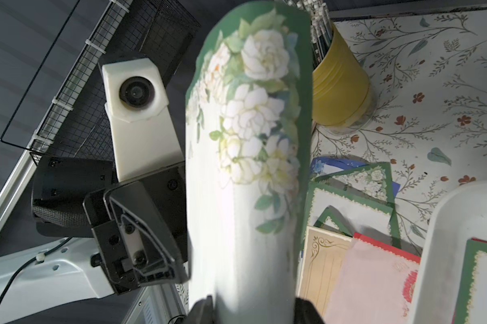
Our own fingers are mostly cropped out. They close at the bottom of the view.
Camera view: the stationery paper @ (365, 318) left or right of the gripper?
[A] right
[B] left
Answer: A
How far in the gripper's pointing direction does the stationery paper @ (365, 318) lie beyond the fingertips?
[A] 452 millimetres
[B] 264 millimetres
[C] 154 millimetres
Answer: C
